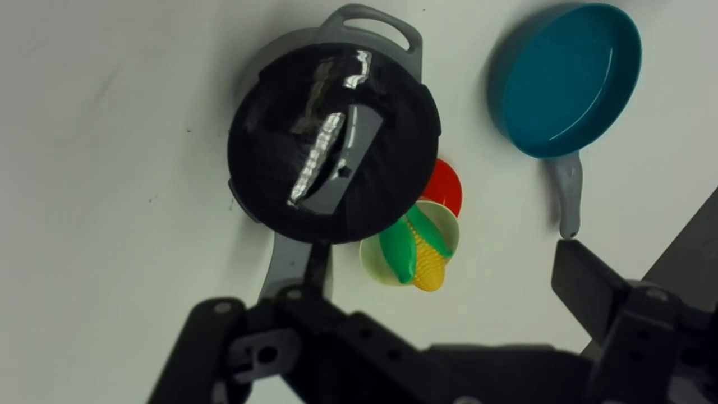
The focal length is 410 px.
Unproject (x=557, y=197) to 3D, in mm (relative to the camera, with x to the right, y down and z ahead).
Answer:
(184, -5, 385)

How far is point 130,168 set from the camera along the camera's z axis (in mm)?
274

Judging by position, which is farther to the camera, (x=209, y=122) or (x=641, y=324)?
(x=209, y=122)

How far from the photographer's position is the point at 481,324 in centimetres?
44.5

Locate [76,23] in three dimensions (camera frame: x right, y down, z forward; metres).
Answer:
(-0.159, -0.101, 0.231)

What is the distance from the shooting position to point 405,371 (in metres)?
0.080

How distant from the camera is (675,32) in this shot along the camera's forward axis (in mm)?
337

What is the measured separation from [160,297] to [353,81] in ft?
0.800

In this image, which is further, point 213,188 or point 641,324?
point 213,188

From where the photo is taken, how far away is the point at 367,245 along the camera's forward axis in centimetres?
31.7

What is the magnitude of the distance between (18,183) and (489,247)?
369 millimetres

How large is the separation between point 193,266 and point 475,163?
0.242 meters

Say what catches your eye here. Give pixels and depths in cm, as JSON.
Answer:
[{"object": "pale bowl", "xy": [373, 262], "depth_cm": 32.0}]

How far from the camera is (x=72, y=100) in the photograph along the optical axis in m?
0.247

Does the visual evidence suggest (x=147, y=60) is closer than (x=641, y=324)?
No

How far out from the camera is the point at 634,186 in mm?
407

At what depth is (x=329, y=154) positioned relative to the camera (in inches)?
7.99

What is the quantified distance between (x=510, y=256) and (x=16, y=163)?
399 mm
